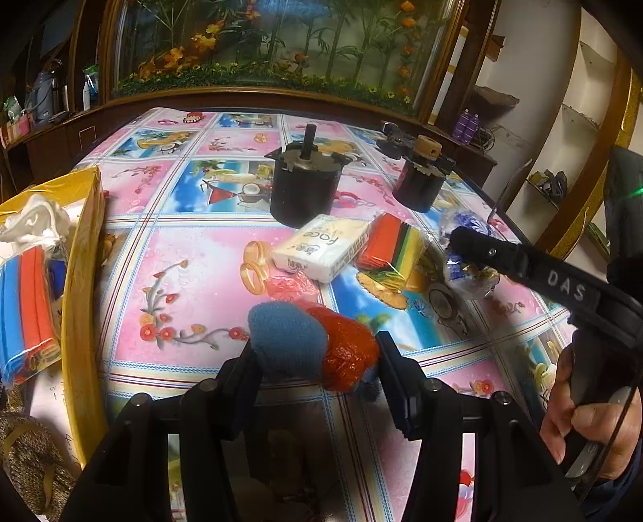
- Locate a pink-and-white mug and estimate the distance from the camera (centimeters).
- I can't tell, because I don't see any pink-and-white mug.
